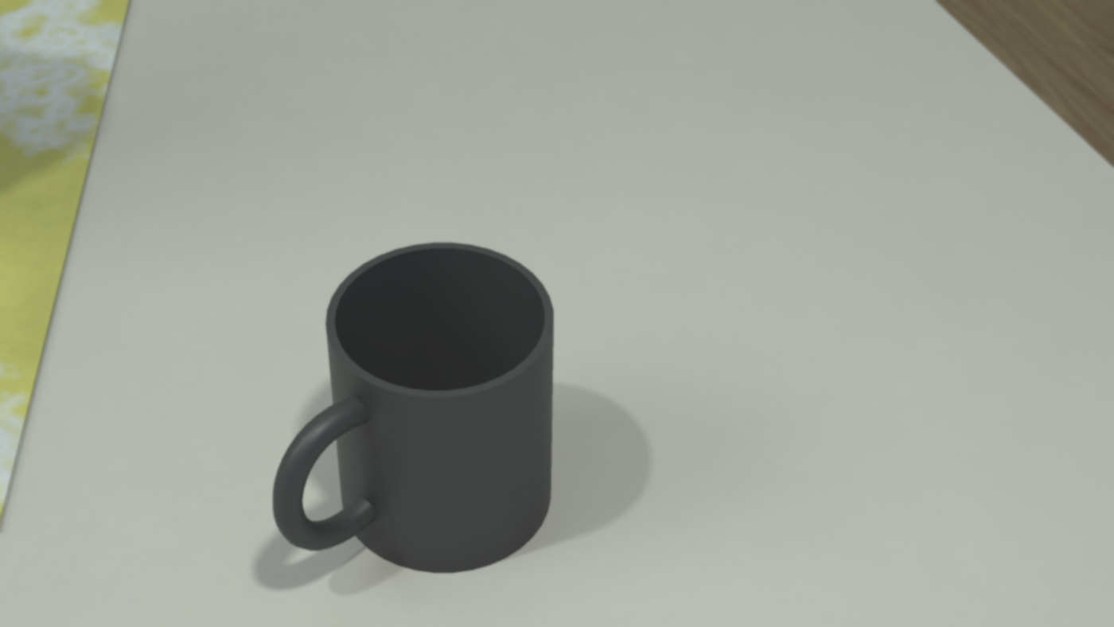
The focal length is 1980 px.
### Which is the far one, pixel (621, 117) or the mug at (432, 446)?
Pixel (621, 117)

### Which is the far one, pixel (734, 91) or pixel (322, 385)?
Pixel (734, 91)

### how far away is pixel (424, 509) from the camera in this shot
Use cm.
About 66.0cm

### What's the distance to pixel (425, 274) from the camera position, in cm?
About 68.4cm

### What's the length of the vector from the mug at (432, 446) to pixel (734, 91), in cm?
About 31.1cm

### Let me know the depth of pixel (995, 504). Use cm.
About 70.9cm

